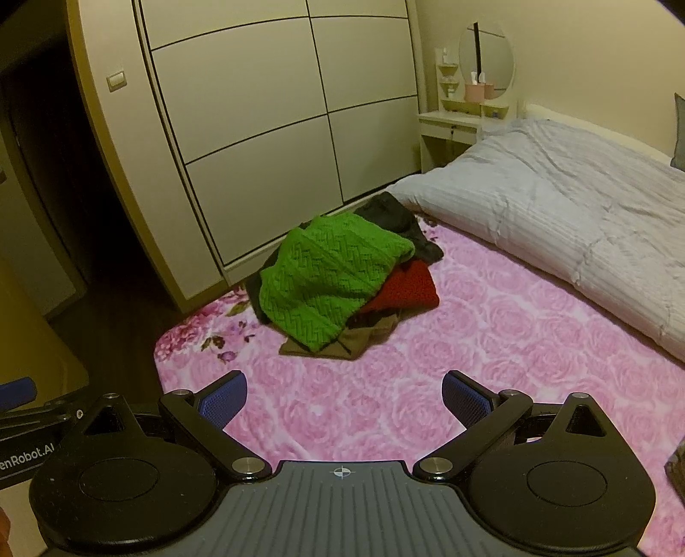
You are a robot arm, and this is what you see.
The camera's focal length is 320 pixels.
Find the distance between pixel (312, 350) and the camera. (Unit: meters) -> 0.68 m
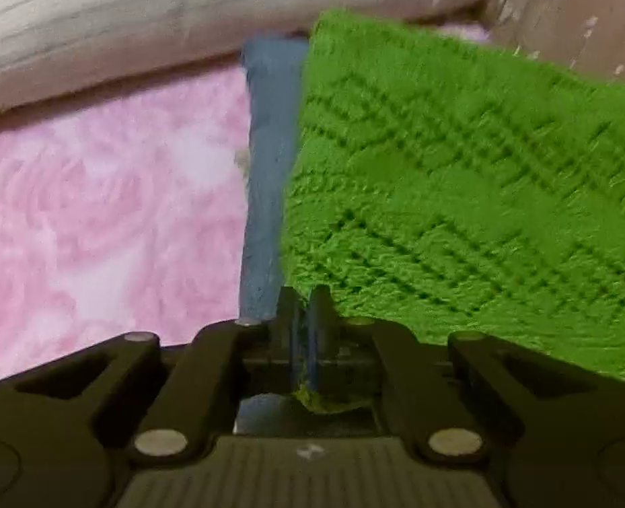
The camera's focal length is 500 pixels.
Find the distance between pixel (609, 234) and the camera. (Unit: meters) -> 0.20 m
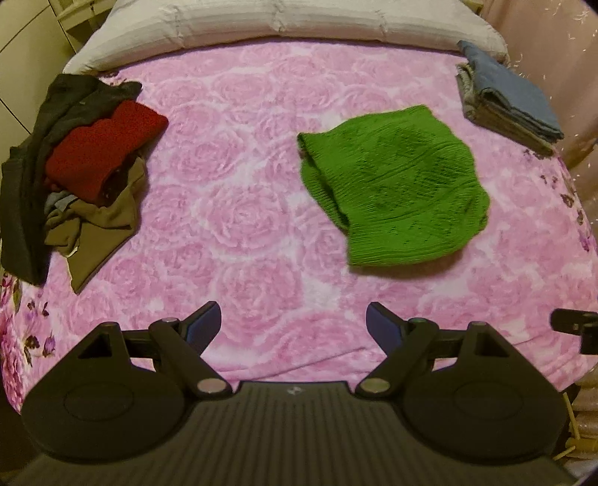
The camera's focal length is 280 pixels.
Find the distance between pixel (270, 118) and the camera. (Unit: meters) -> 0.52 m
